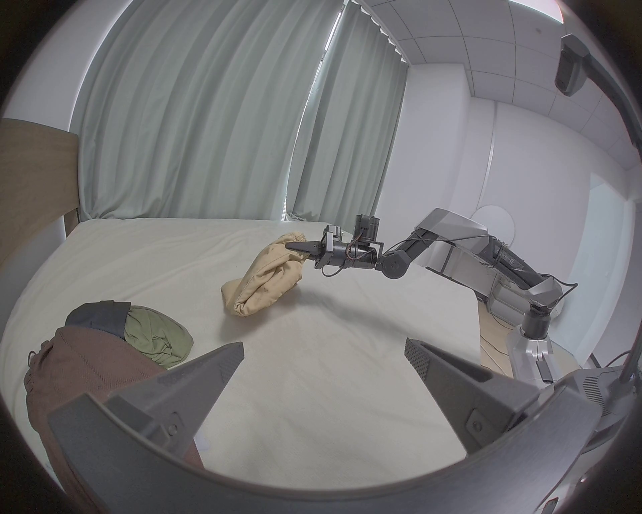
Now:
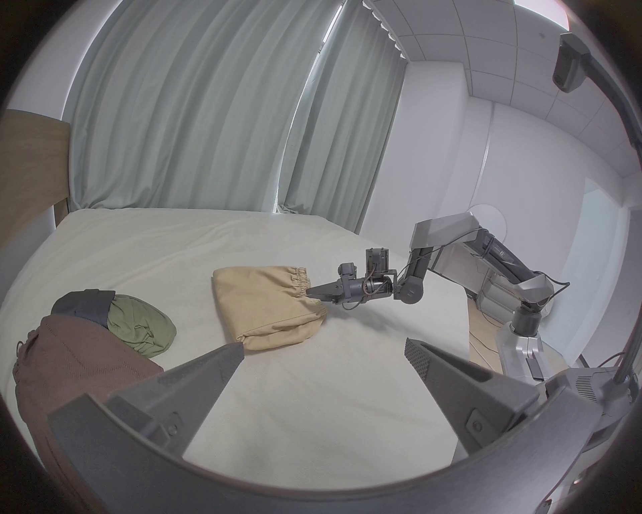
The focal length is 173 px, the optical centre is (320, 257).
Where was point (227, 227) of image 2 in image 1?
[238, 236]
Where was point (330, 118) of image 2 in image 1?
[335, 126]
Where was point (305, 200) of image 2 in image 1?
[313, 207]
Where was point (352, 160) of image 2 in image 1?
[359, 166]
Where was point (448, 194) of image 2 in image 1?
[455, 196]
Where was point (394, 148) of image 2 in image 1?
[399, 152]
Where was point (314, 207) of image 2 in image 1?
[322, 214]
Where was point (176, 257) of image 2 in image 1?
[189, 267]
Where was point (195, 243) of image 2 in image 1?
[207, 253]
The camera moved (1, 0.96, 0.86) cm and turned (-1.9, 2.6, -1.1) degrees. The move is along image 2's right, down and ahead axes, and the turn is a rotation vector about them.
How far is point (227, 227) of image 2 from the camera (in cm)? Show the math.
In image 1: (238, 236)
Lens distortion: too large to triangulate
Estimated depth ≈ 78.4 cm
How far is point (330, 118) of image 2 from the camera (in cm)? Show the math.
In image 1: (335, 126)
Lens distortion: too large to triangulate
Estimated depth ≈ 127.2 cm
